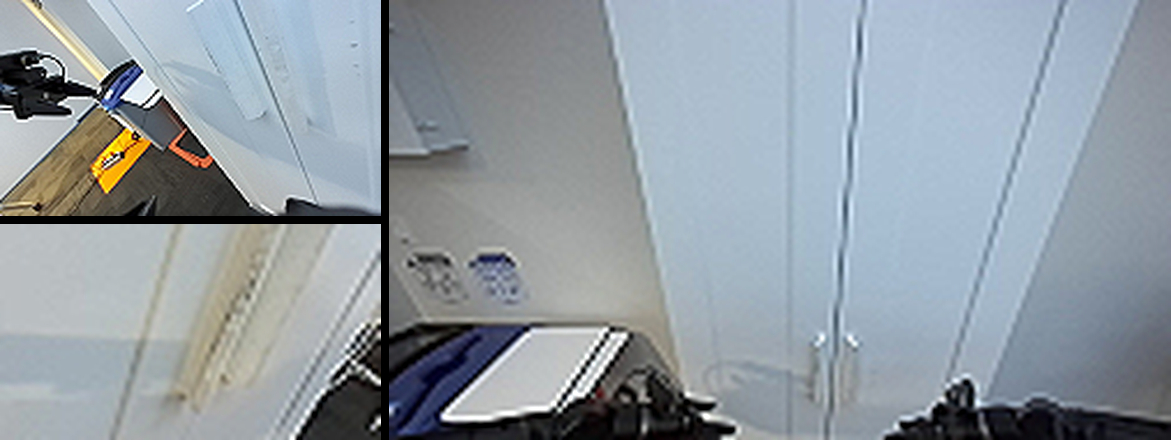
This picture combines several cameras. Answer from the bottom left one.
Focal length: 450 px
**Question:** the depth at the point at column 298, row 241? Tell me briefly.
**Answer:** Approximately 15.1 inches.

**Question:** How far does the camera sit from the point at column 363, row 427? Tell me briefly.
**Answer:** About 82.6 inches.

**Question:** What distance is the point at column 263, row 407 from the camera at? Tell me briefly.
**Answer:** Somewhere near 25.8 inches.

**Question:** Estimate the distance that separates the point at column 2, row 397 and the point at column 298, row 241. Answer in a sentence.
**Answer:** I'd say 10.3 inches.

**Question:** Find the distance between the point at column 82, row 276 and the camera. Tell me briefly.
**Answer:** About 11.3 inches from the camera.

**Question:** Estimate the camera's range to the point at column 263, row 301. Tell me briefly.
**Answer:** Roughly 16.3 inches from the viewpoint.

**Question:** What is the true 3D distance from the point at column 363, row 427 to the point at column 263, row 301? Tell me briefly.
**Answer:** Somewhere around 74.9 inches.

